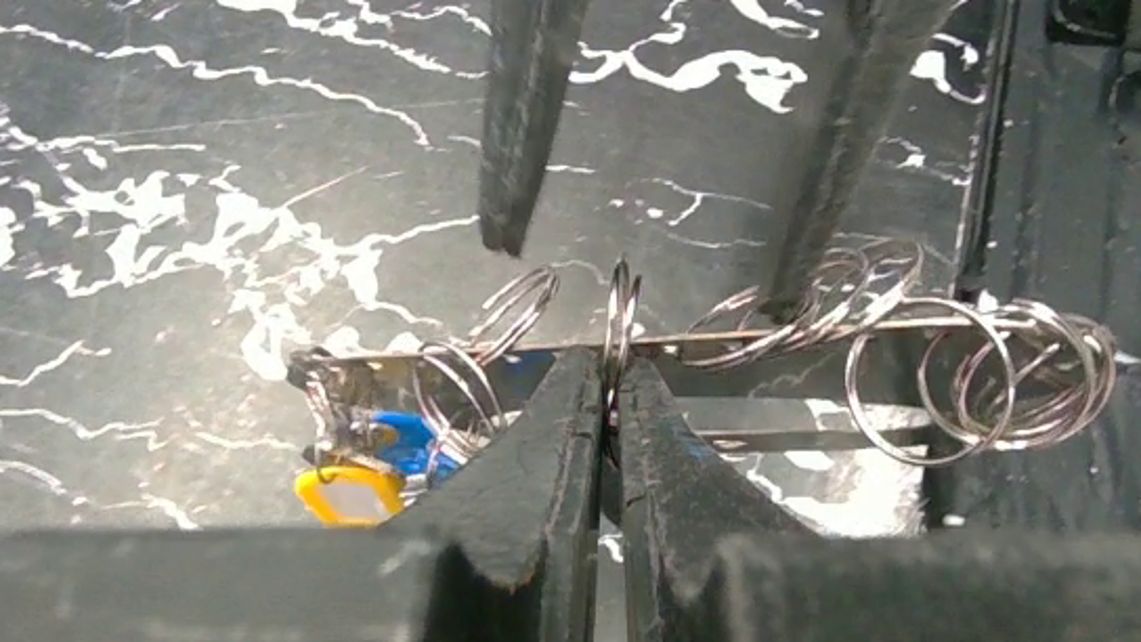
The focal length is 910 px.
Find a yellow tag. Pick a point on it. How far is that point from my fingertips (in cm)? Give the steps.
Where the fingertips would meet: pixel (608, 368), depth ≈ 14.9 cm
Yellow tag: pixel (347, 494), depth ≈ 26.7 cm
Ahead = object depth - fingertip depth = 26.7 - 14.9 = 11.8 cm
Right of the fingertips ≈ -7.9 cm
Down from the fingertips ≈ 5.1 cm
Straight-line distance = √(ahead² + right² + down²) = √(11.8² + (-7.9)² + 5.1²) = 15.1 cm
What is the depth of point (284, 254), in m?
0.307
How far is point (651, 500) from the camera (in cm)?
8.4
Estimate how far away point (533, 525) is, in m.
0.078
